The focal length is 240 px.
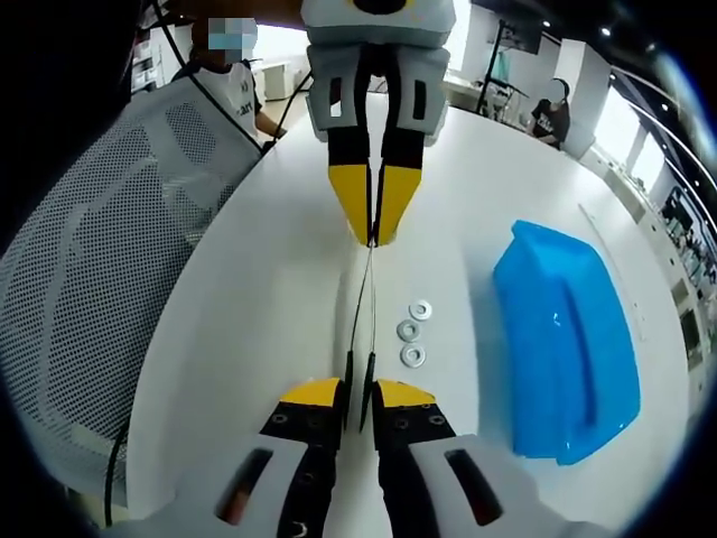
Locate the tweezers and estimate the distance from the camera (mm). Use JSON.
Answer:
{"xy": [371, 372], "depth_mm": 127}

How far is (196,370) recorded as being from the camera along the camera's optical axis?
118mm

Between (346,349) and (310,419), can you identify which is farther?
(346,349)

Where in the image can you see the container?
(566, 337)

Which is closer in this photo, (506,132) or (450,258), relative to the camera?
(450,258)

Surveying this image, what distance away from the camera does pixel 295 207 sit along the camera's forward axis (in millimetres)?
212

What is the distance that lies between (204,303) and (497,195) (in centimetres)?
33.9

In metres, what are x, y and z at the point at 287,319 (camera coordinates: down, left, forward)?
(0.029, 0.047, 0.147)

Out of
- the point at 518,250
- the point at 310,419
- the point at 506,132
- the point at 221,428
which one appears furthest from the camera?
the point at 506,132

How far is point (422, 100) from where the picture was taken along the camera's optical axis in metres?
0.100

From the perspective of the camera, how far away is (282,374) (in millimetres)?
125

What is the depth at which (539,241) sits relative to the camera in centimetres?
15.1

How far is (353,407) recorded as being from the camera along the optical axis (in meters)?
0.118

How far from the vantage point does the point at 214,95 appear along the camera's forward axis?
17.8 centimetres

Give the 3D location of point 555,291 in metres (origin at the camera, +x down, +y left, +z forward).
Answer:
(0.017, -0.187, 0.172)

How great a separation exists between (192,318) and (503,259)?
0.788 feet

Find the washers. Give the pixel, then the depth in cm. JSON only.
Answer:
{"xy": [411, 332], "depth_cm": 14.7}

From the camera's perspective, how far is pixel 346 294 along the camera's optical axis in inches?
6.34

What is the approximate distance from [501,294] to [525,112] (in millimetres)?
3748

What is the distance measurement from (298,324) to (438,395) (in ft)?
0.320
